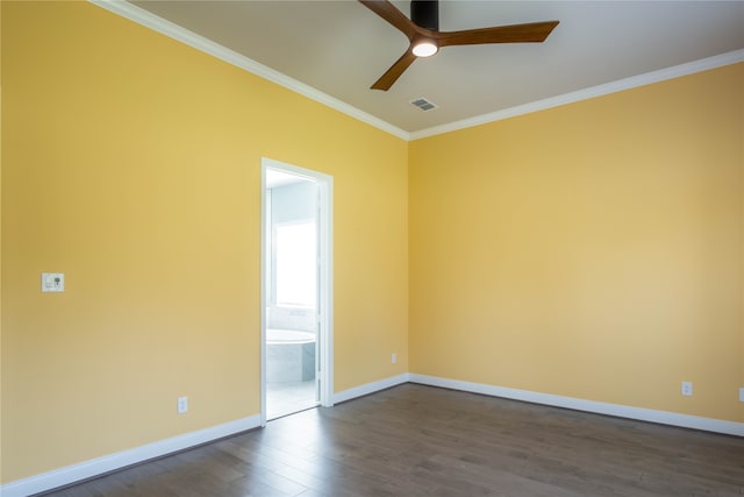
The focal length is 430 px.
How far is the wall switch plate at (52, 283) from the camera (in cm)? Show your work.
Opposite edges: (41, 282), (64, 282)
Actual size ~ 14.4 cm
Apparent size = 64 - 41 = 23 px
Depth = focal length * actual size / apparent size = 430 * 14.4 / 23 = 269.2 cm
